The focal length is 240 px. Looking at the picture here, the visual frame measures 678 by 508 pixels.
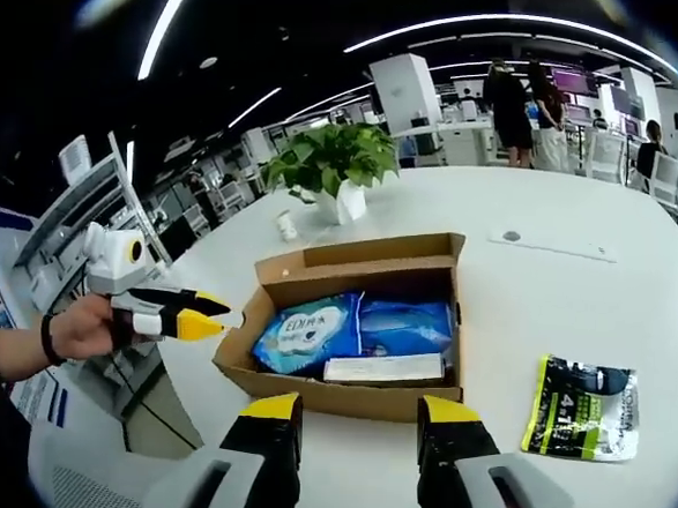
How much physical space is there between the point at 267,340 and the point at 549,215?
0.660 meters

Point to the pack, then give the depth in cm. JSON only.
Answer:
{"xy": [308, 333], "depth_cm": 30.8}

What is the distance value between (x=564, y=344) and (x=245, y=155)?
6.704 m

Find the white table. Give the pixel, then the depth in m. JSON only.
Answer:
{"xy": [534, 286], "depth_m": 0.287}

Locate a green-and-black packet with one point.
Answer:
[580,408]

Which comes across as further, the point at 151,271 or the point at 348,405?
the point at 151,271

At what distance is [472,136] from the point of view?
2.438 metres

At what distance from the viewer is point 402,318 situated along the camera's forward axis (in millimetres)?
260

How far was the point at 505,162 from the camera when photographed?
226.0cm

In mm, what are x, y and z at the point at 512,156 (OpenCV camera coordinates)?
(1812, -1130, 2001)

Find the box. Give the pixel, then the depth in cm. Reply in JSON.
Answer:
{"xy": [337, 400], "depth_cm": 20.8}

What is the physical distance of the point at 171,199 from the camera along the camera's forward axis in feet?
15.750

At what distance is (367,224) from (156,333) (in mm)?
566

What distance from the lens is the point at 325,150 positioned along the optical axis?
0.575 m

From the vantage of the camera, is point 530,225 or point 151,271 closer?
point 530,225

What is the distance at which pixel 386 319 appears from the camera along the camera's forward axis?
267 millimetres

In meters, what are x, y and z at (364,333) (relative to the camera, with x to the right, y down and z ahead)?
(0.028, 0.089, 0.263)

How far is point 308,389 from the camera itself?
0.696ft

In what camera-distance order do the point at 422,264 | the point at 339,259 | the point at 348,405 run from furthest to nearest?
the point at 339,259
the point at 422,264
the point at 348,405

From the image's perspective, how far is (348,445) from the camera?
0.668ft

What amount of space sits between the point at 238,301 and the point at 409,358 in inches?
18.27
